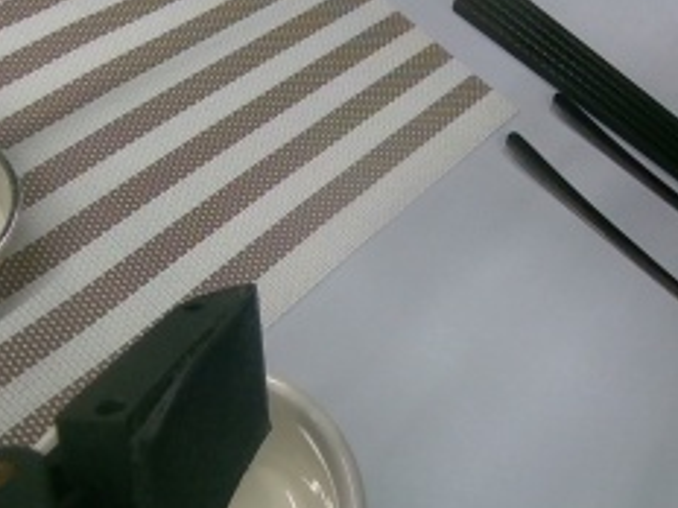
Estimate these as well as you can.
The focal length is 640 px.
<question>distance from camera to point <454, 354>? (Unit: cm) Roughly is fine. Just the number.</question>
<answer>21</answer>
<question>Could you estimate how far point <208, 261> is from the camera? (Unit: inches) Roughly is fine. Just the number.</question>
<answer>9</answer>
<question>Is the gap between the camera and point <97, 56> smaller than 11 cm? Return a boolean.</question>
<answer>false</answer>
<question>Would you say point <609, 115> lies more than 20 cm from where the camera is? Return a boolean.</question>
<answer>true</answer>
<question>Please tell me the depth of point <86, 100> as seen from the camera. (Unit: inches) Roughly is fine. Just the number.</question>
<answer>10</answer>
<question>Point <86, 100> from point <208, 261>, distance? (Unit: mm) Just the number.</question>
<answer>78</answer>
